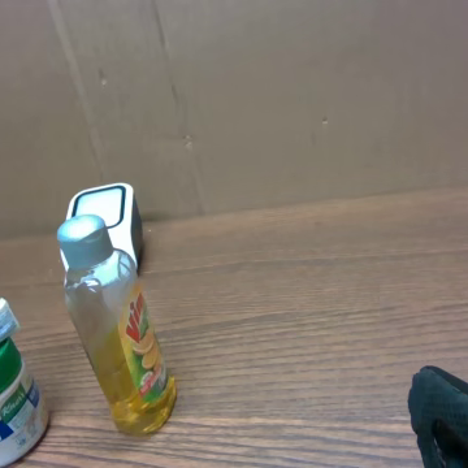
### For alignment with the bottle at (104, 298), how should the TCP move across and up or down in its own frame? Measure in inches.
Go 2.6 inches to the left and 3.0 inches down.

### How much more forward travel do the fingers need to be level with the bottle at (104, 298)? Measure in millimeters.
149 millimeters along the approach axis.

